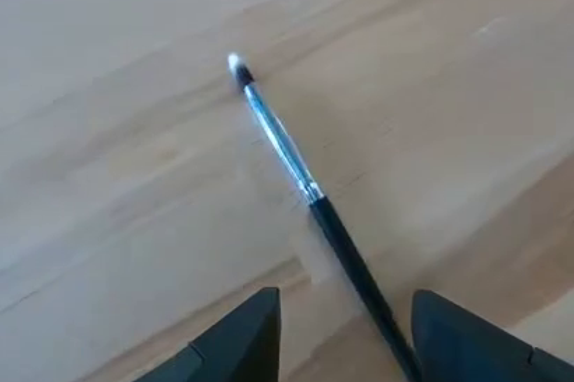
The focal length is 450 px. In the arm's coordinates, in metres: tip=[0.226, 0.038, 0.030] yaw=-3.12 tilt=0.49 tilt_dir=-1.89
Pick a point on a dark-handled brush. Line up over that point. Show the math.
Dark-handled brush: pixel (320, 207)
Going straight down, the gripper lands at: (327, 306)
Error right in the picture ≈ -0.002 m
Error up in the picture ≈ 0.032 m
Picture right, in the arm's axes = (cos(yaw), sin(yaw)) = (cos(-3.12), sin(-3.12)) = (-1.000, -0.022)
Picture up, in the arm's axes = (-sin(yaw), cos(yaw)) = (0.022, -1.000)
Move = error right × picture right + error up × picture up = -0.002 × (-1.000, -0.022) + 0.032 × (0.022, -1.000) = (0.003, -0.032) m
Target = tip + move = (0.226, 0.038) + (0.003, -0.032) = (0.229, 0.006) m
Length of the move = √(0.003² + (-0.032)²) = 0.032 m
Lined up already (within 0.02 m)? 0.032 ≥ 0.02, so no
